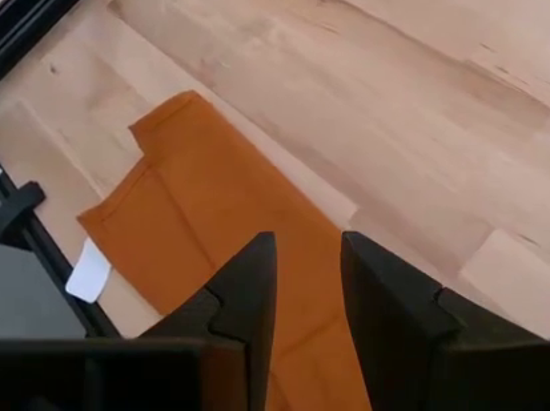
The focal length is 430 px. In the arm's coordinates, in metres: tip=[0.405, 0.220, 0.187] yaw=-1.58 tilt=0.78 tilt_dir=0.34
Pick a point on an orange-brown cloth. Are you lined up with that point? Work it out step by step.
Orange-brown cloth: pixel (204, 193)
Going straight down, the gripper lands at: (385, 305)
Gap right in the picture: about -0.137 m
Gap up in the picture: about 0.090 m
Picture right, in the arm's axes = (cos(yaw), sin(yaw)) = (cos(-1.58), sin(-1.58)) = (-0.009, -1.000)
Picture up, in the arm's axes = (-sin(yaw), cos(yaw)) = (1.000, -0.009)
Move = gap right * picture right + gap up * picture up = -0.137 * (-0.009, -1.000) + 0.090 * (1.000, -0.009) = (0.091, 0.136) m
Target = tip + move = (0.405, 0.220) + (0.091, 0.136) = (0.496, 0.356) m
Distance to move = sqrt(0.091^2 + 0.136^2) = 0.164 m
Lined up (within 0.02 m)? 0.164 >= 0.02, so no
